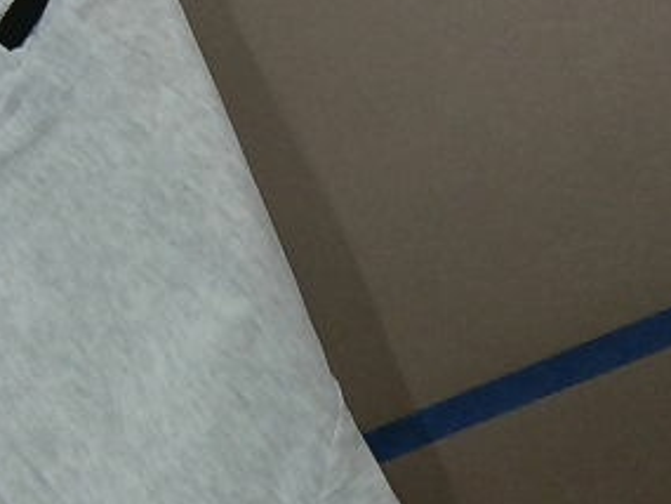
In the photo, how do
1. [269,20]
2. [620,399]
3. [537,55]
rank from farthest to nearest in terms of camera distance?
[269,20] → [537,55] → [620,399]

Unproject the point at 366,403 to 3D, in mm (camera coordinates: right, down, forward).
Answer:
(9, 46, 340)

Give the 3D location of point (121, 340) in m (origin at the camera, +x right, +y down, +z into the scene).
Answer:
(-0.069, 0.028, 0.355)

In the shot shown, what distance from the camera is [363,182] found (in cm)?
35.2

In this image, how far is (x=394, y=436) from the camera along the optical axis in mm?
335

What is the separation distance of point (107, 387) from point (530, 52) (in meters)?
0.17

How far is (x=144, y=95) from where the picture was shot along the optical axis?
361mm

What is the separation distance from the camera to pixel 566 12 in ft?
1.14

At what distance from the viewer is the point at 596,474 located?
1.047ft

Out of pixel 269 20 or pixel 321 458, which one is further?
pixel 269 20

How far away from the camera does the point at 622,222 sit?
1.082 feet

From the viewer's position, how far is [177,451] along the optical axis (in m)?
0.34

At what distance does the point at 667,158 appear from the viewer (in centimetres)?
33.0

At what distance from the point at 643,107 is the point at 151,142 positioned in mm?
158

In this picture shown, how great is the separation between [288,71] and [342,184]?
0.04m

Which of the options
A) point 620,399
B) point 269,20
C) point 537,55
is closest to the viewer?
point 620,399

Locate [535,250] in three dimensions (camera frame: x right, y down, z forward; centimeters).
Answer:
(6.1, -0.1, 33.4)

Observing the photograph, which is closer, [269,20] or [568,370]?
[568,370]

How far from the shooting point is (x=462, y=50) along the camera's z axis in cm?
35.2

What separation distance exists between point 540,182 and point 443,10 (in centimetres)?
6.7

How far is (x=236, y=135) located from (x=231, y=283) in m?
0.06

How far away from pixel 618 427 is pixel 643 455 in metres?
0.01

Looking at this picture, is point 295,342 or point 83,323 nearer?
point 295,342
